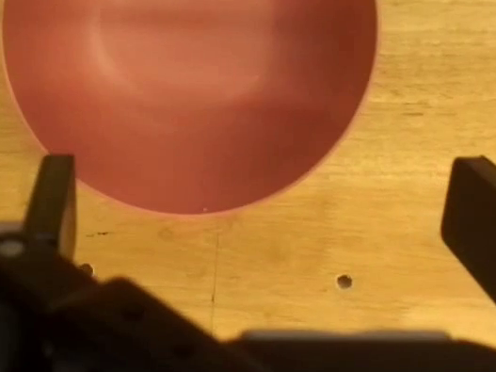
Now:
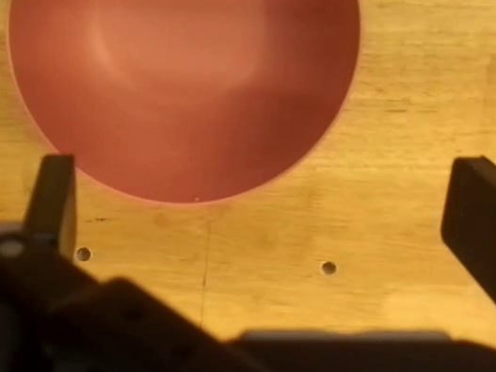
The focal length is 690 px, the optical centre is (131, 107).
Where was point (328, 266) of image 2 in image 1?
[343, 279]
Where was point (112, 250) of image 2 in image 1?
[116, 265]
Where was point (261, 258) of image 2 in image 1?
[272, 272]
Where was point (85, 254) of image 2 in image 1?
[87, 270]
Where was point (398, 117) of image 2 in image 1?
[415, 121]
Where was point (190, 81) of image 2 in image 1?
[195, 86]
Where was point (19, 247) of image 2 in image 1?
on the gripper
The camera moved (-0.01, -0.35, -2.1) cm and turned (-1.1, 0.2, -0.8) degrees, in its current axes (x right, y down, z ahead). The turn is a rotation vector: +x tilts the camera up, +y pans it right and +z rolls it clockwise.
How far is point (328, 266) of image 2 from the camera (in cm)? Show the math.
Same point in image 1: (343, 279)
Lens distortion: small
With the camera's turn undone = (343, 279) rotated by (1.1, -0.2, 0.8) degrees = (337, 268)
Parallax in x = 337 − 328 = 9 px, too small to triangulate
Estimated depth ≈ 45.0 cm
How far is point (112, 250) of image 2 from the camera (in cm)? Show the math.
Same point in image 1: (116, 265)
Lens distortion: small
With the camera's turn undone = (116, 265) rotated by (1.1, -0.2, 0.8) degrees = (112, 251)
Parallax in y = 251 − 250 = 1 px, too small to triangulate
Estimated depth ≈ 44.7 cm
